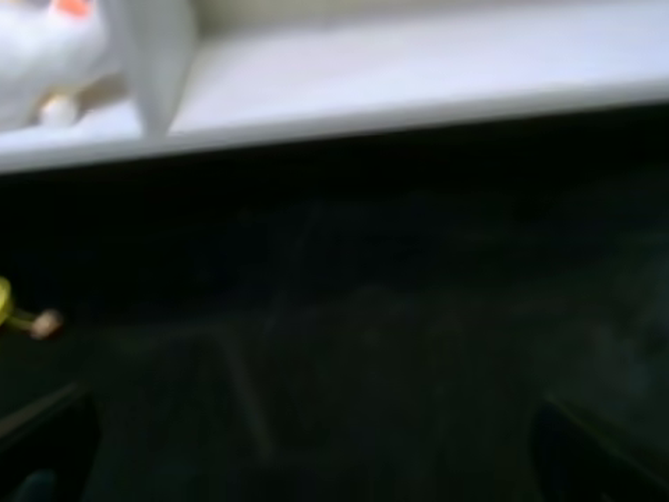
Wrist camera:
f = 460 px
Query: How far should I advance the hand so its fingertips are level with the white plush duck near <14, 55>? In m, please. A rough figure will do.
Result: Approximately 0.21 meters.
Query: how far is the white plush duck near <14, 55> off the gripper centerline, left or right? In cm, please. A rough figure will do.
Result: Left 18 centimeters.
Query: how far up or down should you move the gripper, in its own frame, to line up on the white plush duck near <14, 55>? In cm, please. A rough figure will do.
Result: Up 5 centimeters.
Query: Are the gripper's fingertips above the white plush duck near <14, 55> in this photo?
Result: No.
